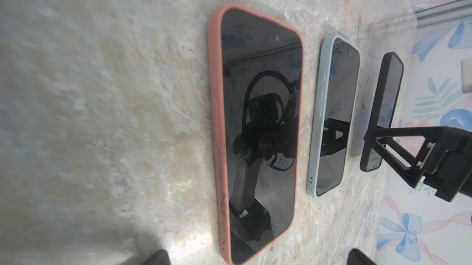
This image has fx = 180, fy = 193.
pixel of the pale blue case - (333, 115)
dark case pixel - (383, 99)
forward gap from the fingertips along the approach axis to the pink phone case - 5 cm
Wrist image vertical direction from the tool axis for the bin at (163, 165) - No bin in view
